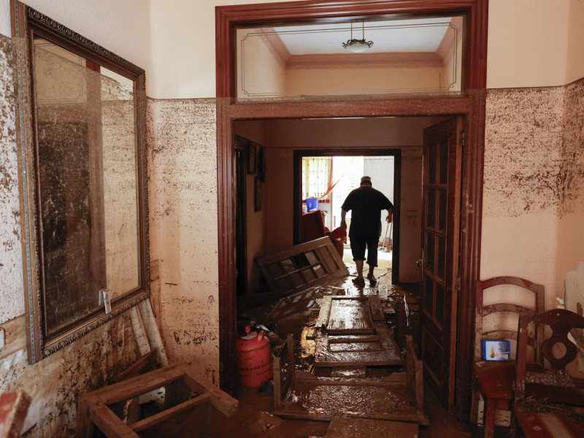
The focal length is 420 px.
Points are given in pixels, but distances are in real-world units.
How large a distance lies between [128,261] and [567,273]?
274 centimetres

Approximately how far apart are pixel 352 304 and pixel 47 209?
3.88 m

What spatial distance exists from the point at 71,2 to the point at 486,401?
3.26 meters

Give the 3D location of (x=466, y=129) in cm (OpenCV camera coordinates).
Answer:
(116, -59, 278)

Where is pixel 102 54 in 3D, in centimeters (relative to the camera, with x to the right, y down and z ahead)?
(-104, -91, 230)

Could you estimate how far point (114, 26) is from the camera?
99.0 inches

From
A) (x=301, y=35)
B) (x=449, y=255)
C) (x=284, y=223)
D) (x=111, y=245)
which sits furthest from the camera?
(x=284, y=223)

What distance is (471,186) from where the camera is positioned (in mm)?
2771

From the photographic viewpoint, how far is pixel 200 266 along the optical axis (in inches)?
122

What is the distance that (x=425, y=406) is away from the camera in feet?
10.4

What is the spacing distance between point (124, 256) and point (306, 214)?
18.6 ft

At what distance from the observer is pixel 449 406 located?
304 cm

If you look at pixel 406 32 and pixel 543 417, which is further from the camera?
pixel 406 32

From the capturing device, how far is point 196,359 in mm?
3182

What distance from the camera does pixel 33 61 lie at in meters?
1.79

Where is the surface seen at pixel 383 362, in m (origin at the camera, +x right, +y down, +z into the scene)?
(0.81, 1.26, 3.69)

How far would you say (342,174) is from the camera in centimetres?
1298

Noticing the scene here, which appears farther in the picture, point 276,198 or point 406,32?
point 276,198

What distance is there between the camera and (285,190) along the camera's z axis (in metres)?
7.36

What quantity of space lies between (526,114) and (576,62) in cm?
38

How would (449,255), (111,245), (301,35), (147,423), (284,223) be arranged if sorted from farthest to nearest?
(284,223), (301,35), (449,255), (111,245), (147,423)

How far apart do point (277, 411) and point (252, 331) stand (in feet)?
3.64

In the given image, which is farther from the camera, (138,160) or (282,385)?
(282,385)
